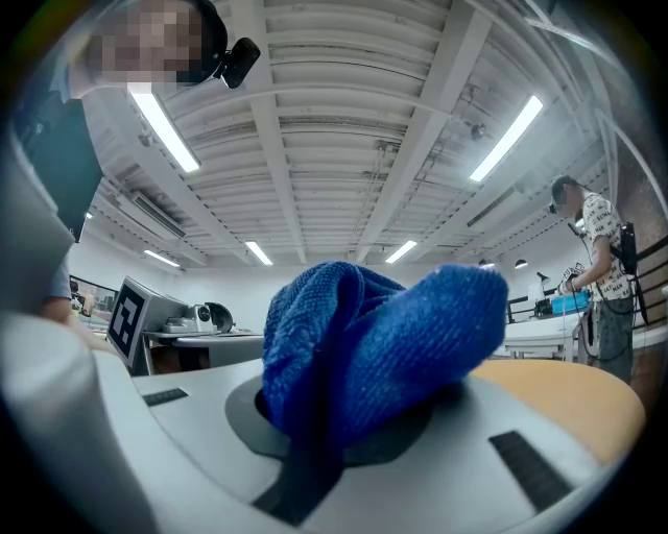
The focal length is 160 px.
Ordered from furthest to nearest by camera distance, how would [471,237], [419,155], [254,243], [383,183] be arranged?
1. [471,237]
2. [254,243]
3. [383,183]
4. [419,155]

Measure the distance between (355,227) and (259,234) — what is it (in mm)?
2045

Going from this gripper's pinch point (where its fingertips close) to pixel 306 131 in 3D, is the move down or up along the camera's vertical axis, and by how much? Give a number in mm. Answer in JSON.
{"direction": "up", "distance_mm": 1460}

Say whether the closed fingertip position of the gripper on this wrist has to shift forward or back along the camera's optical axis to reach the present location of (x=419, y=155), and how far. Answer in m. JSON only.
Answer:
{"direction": "forward", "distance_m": 1.243}

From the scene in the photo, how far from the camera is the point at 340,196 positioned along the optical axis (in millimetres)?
2308

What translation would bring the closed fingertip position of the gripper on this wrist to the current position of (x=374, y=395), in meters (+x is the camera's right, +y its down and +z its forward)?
(0.028, 0.014, -0.041)

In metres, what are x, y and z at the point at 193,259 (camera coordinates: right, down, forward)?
(-3.643, -0.166, 3.318)

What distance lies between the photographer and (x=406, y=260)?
152.57 inches

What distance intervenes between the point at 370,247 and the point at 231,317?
309.2 centimetres

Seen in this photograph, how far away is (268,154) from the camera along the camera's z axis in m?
1.396

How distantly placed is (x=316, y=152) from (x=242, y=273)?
3.345 m

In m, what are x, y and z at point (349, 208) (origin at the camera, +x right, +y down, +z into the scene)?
(0.263, -0.975, 2.575)

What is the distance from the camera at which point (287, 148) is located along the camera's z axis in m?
1.518

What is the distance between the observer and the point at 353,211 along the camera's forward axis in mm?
2656

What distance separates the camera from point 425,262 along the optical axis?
3952 millimetres

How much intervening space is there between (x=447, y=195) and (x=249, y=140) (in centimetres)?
298.0

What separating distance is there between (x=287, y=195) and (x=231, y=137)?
100.8cm

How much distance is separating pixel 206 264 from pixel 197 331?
192.48 inches

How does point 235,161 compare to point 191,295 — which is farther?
point 191,295

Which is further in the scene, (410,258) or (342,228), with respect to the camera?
(410,258)

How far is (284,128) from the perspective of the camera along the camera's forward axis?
1.288m

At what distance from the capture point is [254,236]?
3270mm

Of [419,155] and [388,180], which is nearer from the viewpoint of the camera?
[419,155]

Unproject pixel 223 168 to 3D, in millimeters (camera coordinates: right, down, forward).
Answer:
(-1464, -1299, 1660)

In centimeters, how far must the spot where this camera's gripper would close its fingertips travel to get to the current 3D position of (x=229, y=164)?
244.2

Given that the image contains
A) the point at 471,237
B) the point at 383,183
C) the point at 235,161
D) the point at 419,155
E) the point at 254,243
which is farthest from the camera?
the point at 471,237

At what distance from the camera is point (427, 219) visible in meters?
2.871
